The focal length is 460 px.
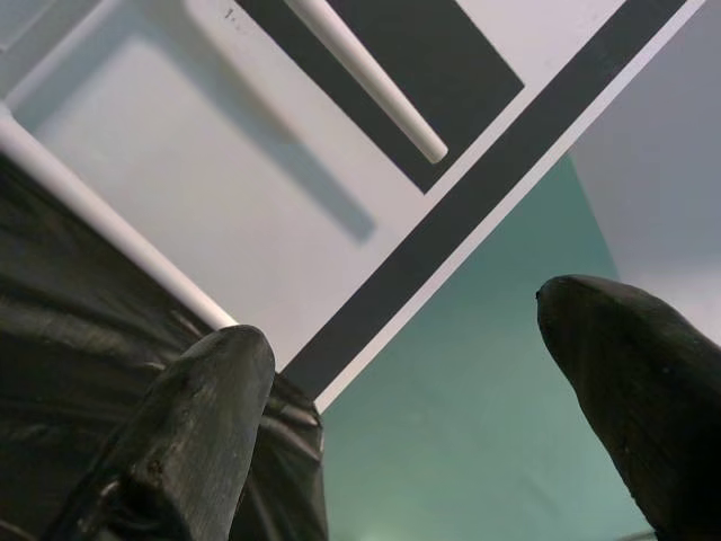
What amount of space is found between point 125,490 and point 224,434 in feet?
0.057

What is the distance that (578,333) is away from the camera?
84 millimetres

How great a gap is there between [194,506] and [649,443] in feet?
0.212

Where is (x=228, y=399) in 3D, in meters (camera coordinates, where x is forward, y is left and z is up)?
(0.073, 0.021, -0.022)

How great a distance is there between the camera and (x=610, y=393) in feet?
0.244

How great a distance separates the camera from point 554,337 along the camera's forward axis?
0.310 ft

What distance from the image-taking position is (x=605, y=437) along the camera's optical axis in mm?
79

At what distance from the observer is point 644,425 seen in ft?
0.216

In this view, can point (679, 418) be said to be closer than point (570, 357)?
Yes

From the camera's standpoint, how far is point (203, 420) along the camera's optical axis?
66mm

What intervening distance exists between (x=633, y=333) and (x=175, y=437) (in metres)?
0.069

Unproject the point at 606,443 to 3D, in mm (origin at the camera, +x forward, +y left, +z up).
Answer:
(80, -43, -31)

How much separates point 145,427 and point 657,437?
0.230 feet

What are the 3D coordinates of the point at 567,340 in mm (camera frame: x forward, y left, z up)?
(89, -40, -15)

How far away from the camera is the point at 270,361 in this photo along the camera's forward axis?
104mm

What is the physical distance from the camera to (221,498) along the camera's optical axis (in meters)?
0.071

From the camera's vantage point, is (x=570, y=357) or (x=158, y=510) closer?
(x=158, y=510)

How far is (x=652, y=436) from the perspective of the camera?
6.4cm

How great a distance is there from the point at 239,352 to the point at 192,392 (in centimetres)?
1.8
